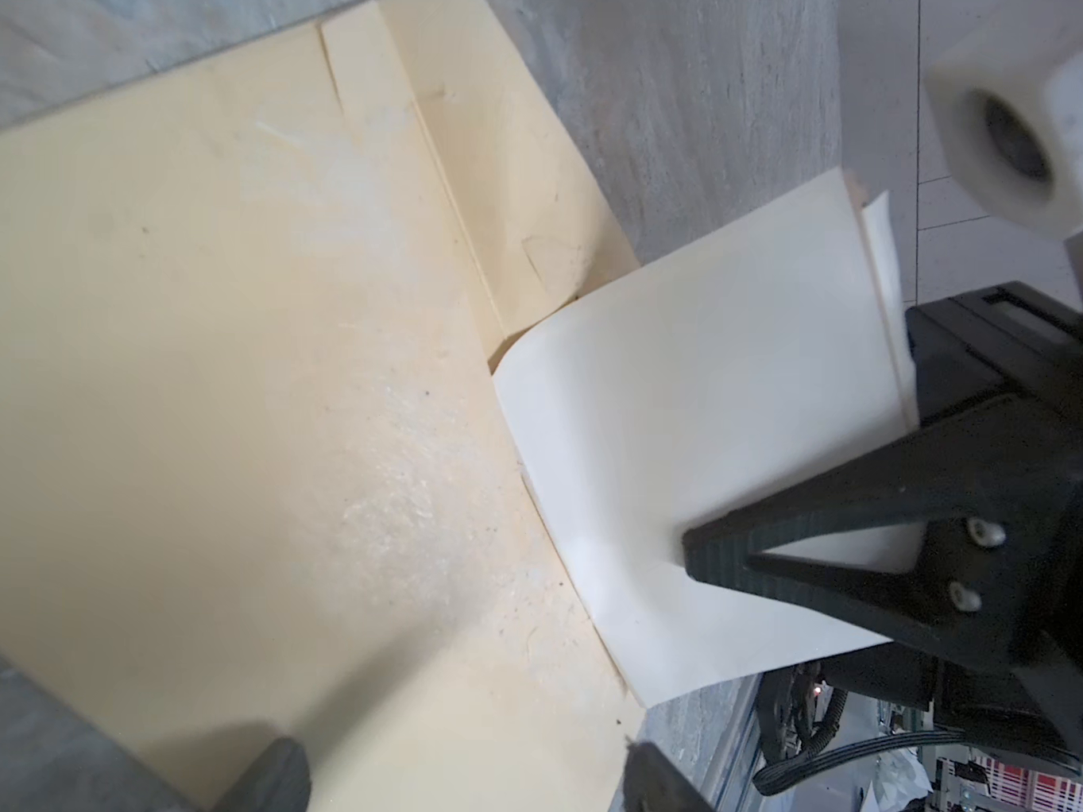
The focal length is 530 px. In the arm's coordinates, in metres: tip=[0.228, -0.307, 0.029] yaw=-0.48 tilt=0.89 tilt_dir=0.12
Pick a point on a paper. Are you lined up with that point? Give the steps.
Paper: pixel (719, 377)
Going straight down, the gripper lands at: (378, 720)
Offset right in the image ≈ 0.069 m
Offset up in the image ≈ 0.069 m
Image right, in the arm's axes = (cos(yaw), sin(yaw)) = (cos(-0.48), sin(-0.48)) = (0.887, -0.462)
Image up, in the arm's axes = (-sin(yaw), cos(yaw)) = (0.462, 0.887)
Move = offset right × image right + offset up × image up = 0.069 × (0.887, -0.462) + 0.069 × (0.462, 0.887) = (0.093, 0.029) m
Target = tip + move = (0.228, -0.307) + (0.093, 0.029) = (0.321, -0.278) m
Distance to move = √(0.093² + 0.029²) = 0.097 m
Lined up (within 0.02 m)? 0.097 ≥ 0.02, so no
